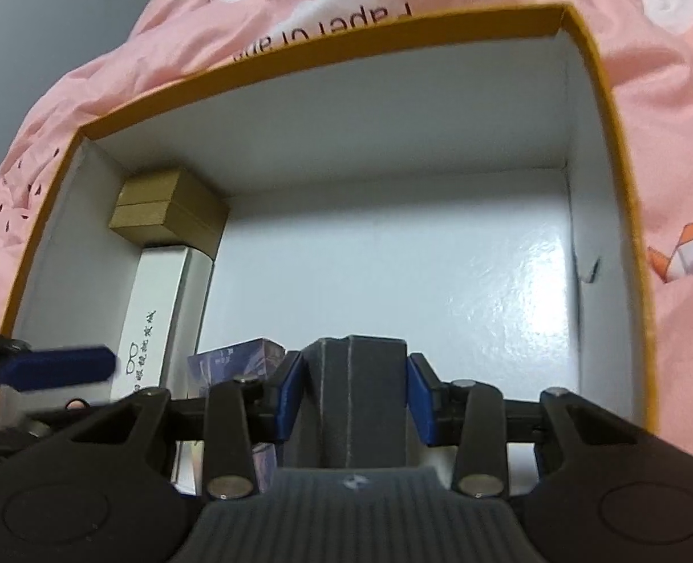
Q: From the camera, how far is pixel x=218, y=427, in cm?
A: 8.0 centimeters
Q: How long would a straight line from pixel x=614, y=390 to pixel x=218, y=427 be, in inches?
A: 4.4 inches
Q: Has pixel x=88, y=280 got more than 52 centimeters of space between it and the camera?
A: No
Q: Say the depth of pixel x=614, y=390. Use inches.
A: 4.3 inches
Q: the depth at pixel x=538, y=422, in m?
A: 0.082 meters
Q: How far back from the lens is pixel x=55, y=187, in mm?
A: 222 millimeters
